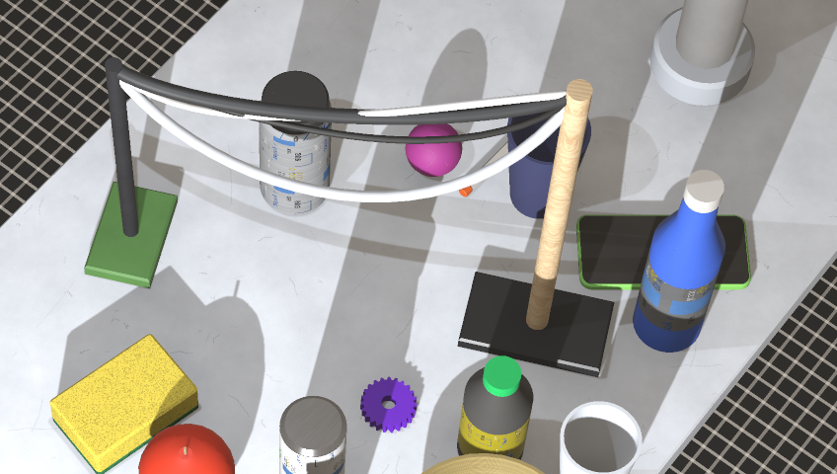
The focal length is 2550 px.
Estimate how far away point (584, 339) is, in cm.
218.7
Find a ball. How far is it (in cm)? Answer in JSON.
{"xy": [433, 154], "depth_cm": 223.8}
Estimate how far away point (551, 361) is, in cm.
217.8
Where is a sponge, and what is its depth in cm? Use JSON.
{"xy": [124, 404], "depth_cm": 211.3}
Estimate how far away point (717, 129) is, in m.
2.32
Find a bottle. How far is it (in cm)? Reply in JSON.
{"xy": [495, 410], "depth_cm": 204.3}
